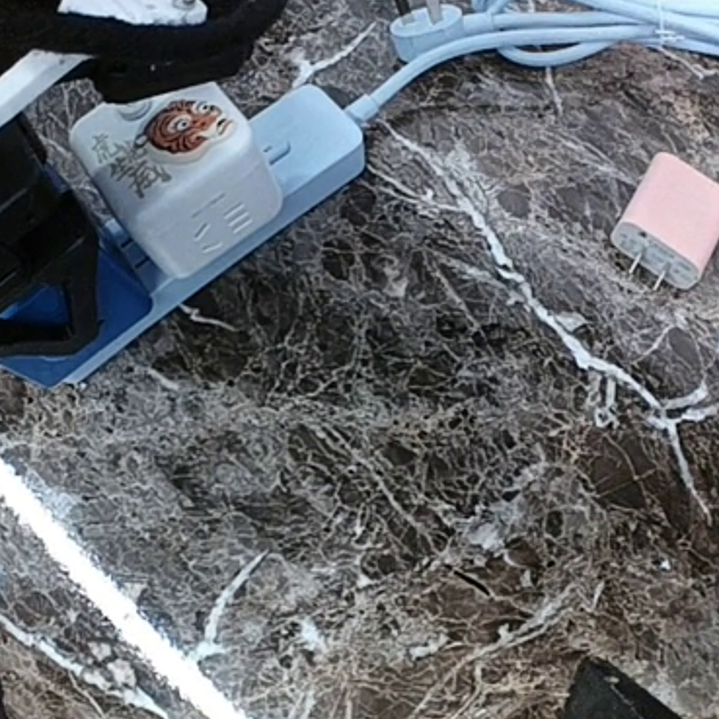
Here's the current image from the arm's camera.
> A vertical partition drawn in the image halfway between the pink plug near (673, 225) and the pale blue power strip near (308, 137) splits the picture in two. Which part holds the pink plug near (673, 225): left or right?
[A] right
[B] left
[A]
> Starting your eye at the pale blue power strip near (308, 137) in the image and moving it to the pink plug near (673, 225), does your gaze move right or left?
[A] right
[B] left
[A]
